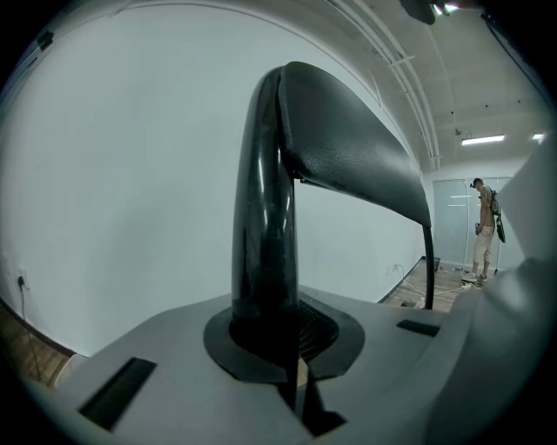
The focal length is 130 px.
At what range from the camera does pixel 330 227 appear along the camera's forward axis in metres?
0.541

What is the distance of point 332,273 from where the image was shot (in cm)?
56.0

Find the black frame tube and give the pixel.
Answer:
[266,216]

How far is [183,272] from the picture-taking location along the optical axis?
0.313m

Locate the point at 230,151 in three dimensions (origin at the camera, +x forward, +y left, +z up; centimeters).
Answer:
(33.3, 13.4, 19.6)

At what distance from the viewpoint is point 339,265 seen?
0.576 m

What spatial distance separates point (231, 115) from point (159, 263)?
47.7 centimetres

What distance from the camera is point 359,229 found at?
634mm

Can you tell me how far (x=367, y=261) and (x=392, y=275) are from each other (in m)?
0.581

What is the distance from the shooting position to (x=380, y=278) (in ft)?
2.654

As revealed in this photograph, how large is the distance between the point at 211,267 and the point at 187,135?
0.382 m

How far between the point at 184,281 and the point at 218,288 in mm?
104

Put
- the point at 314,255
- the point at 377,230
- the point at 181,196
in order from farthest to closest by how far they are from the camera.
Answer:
the point at 377,230 → the point at 314,255 → the point at 181,196

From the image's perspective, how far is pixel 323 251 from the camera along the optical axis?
0.526 metres

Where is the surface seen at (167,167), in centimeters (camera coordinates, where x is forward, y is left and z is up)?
(27.1, 29.0, 14.2)

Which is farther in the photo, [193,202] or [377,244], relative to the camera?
[377,244]

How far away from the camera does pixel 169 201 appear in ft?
0.924

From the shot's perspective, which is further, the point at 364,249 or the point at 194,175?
the point at 364,249
